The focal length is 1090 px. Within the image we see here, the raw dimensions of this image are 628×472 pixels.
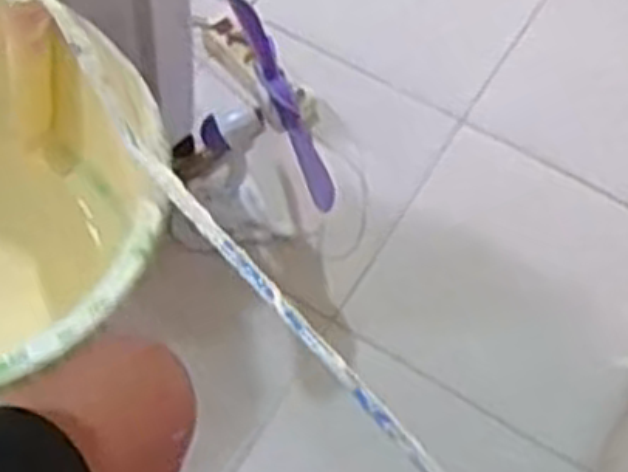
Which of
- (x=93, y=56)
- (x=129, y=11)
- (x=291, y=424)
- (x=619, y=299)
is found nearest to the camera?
(x=93, y=56)

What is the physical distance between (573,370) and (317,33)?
65.7 centimetres

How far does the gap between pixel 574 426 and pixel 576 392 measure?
56 millimetres

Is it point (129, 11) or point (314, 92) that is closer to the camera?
point (129, 11)

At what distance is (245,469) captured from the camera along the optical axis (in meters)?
1.466

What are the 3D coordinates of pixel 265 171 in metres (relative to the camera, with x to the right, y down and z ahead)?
(-0.068, -0.090, 1.509)

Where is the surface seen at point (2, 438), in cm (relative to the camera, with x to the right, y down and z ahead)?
(-19.4, 12.6, 66.1)

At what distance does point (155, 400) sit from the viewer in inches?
27.27

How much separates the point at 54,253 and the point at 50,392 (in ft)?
0.390

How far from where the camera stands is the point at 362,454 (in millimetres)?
1473

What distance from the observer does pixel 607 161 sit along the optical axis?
1.721 meters

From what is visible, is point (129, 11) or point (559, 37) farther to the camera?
point (559, 37)

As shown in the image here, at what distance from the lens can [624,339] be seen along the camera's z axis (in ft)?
5.558

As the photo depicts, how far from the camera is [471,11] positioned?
1803 mm

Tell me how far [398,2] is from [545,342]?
589 mm

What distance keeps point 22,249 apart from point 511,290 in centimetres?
116.9

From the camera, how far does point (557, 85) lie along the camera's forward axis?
1.775m

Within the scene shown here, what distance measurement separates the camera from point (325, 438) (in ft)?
4.884

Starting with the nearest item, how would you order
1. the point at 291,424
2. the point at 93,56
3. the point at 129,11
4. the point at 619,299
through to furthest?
the point at 93,56, the point at 129,11, the point at 291,424, the point at 619,299

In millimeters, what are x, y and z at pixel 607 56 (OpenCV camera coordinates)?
(470, -291, 1837)

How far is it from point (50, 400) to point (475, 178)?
3.550ft

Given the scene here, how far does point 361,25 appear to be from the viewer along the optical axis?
177.2 centimetres
